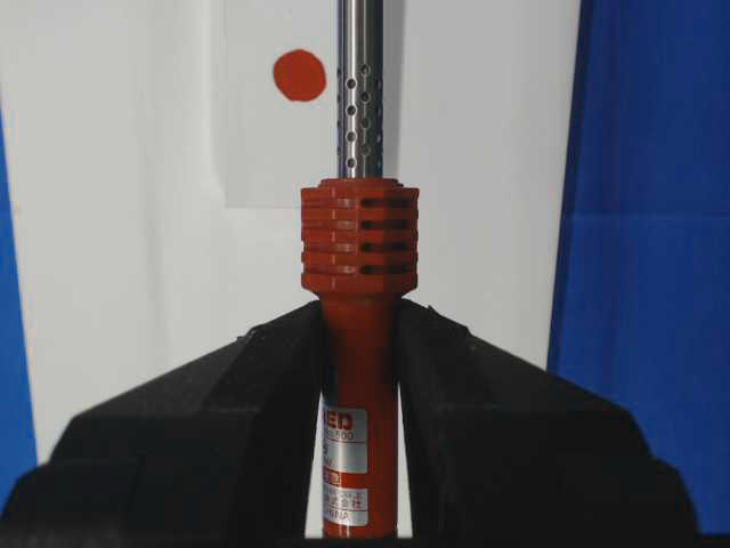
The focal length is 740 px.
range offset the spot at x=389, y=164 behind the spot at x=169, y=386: 20.8 cm
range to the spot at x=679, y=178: 31.8 cm
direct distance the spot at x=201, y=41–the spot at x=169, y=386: 21.8 cm
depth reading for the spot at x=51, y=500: 6.9 cm
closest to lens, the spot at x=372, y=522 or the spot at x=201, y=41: the spot at x=372, y=522
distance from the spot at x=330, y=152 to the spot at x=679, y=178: 15.0 cm
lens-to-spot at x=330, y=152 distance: 29.7 cm
